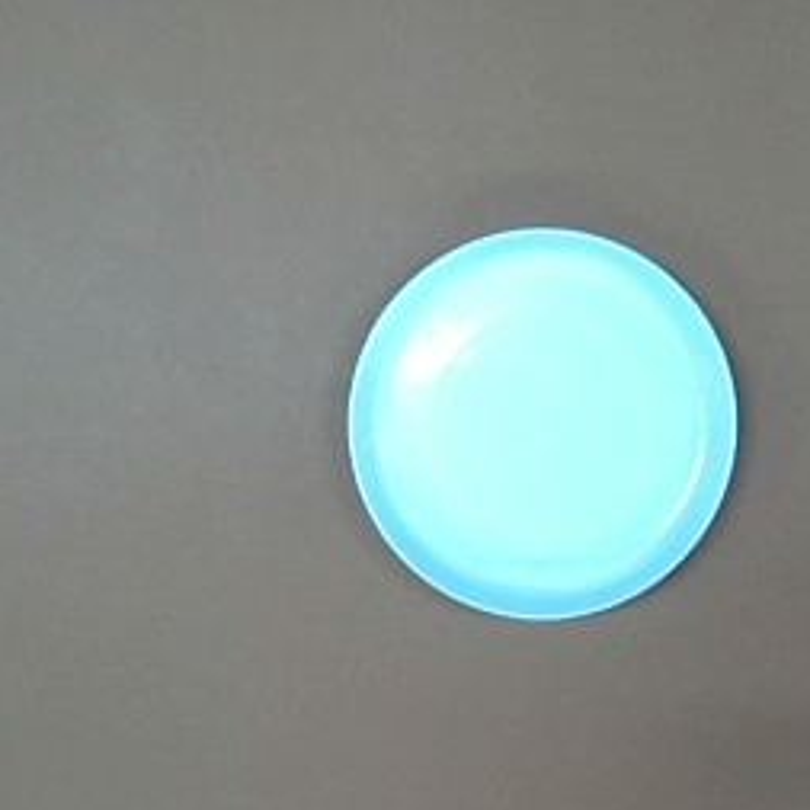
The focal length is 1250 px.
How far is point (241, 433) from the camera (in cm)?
61.9
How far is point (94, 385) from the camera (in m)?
0.619
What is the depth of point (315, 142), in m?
0.599
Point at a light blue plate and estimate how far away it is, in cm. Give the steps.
Position in the image: (545, 385)
Endpoints: (542, 232), (542, 619)
Size in the image = 619 - 232 = 387 px
True size ≈ 18.5 cm
Distance = focal length · true size / size in the image = 1250 · 18.5 / 387 = 59.8 cm
